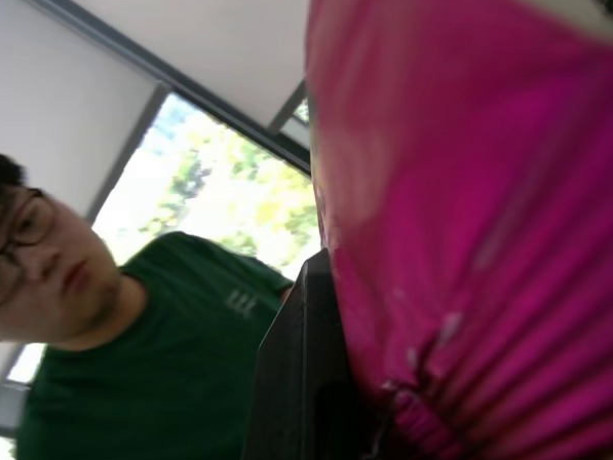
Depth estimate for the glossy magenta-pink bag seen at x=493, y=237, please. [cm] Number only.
7

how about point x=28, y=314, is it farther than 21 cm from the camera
yes

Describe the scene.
A shiny, wrinkled magenta-pink package fills the right side of the view, with a dark gripper-like part beside it. On the left, a person wearing glasses and a green shirt is seen from a low, tilted angle. Behind them is a bright window with leafy trees outside.

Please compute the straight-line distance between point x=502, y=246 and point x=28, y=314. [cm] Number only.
48

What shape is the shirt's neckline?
The neckline is round.

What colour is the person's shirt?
The shirt is dark green.

